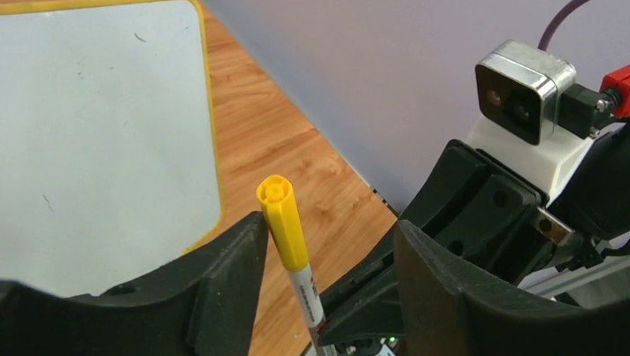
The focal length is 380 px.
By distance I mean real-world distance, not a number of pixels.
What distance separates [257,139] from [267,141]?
1.9 centimetres

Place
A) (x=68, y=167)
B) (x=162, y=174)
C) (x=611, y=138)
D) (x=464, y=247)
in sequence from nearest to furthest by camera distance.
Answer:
(x=464, y=247) < (x=611, y=138) < (x=68, y=167) < (x=162, y=174)

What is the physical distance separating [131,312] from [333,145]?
2.758 feet

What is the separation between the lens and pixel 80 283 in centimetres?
33.4

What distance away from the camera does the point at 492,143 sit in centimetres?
20.7

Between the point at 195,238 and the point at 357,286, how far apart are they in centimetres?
32.1

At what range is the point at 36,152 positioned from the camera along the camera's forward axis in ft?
0.906

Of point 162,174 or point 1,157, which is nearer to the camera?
point 1,157

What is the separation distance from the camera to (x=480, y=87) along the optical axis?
19.7cm

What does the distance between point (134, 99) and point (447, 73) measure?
557mm

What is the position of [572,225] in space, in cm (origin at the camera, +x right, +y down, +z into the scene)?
(16.3, 3.0, 23.3)

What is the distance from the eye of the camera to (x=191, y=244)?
1.509ft

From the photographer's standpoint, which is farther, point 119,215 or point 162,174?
point 162,174

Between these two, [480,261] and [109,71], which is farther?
[109,71]

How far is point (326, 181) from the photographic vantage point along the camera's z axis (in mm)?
721

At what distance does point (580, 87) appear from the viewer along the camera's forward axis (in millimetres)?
167

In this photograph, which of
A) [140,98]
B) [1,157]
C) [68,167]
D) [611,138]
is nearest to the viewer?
[611,138]

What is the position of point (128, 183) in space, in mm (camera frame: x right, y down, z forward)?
(-170, 5, 355)

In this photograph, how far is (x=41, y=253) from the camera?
297 millimetres

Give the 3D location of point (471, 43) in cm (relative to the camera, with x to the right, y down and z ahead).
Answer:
(27.6, -23.8, 66.0)

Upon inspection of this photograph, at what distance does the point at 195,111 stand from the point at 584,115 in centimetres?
35.0

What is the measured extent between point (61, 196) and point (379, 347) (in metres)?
0.457

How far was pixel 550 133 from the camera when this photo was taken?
18.7 centimetres
